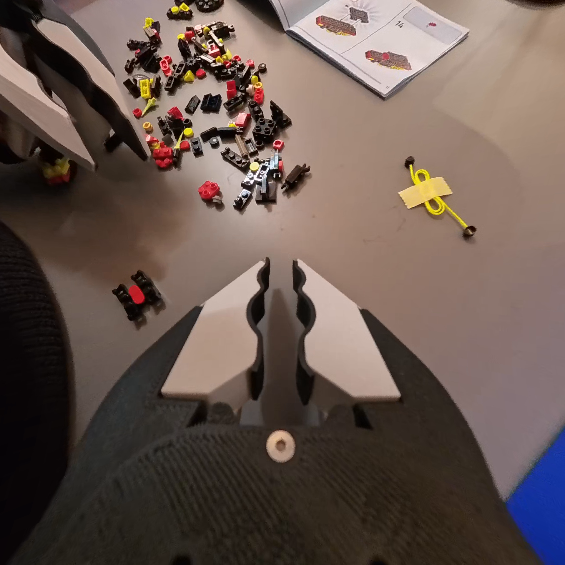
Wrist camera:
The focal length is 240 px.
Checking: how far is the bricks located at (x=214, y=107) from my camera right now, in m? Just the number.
0.217

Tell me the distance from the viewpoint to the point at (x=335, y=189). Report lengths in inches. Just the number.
7.2

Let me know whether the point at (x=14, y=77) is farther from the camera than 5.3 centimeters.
yes

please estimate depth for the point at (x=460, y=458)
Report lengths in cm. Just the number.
5.2

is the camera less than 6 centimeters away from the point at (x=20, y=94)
no

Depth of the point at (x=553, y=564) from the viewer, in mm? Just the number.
88

